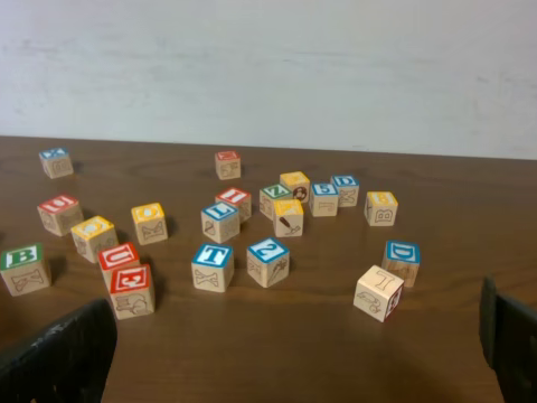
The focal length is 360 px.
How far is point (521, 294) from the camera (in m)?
0.349
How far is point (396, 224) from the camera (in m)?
0.443
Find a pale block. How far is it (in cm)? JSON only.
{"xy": [379, 286], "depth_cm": 30.6}
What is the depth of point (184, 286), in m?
0.336
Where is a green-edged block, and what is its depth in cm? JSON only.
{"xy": [26, 255], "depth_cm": 31.4}
